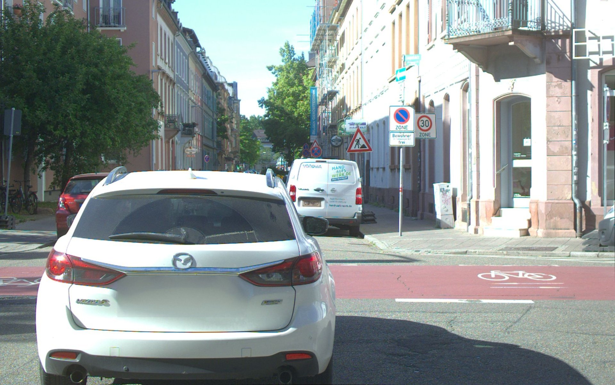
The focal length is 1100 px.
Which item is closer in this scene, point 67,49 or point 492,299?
point 492,299

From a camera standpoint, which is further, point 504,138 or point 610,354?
point 504,138

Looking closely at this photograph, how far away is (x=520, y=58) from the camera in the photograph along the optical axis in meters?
23.6

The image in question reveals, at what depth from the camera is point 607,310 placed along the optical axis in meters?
11.4

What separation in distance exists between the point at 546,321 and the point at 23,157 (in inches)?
1417

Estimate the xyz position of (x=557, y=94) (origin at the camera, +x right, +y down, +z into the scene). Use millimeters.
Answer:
(5216, -1934, 22676)

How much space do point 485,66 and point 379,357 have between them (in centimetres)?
1634

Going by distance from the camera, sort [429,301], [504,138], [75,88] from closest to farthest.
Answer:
[429,301] → [504,138] → [75,88]

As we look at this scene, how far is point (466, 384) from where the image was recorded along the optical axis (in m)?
7.78

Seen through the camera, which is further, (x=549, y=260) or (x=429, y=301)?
(x=549, y=260)

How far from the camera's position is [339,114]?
7291cm

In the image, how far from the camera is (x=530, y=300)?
12281 millimetres

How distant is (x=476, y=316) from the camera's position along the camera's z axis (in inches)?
431

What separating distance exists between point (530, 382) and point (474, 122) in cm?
1952

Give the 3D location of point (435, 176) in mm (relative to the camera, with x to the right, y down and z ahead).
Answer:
(3924, -348, 33036)

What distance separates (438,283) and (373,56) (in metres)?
40.5

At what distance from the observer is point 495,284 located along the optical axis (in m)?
13.7

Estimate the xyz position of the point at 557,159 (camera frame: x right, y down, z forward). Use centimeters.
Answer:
(522, -59, 2269)

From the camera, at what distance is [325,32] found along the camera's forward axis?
246ft

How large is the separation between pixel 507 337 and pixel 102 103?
2867 centimetres

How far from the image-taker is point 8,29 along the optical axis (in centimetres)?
3751

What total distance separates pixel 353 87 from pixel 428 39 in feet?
120

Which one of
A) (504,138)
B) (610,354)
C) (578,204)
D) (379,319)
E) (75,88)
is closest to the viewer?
(610,354)
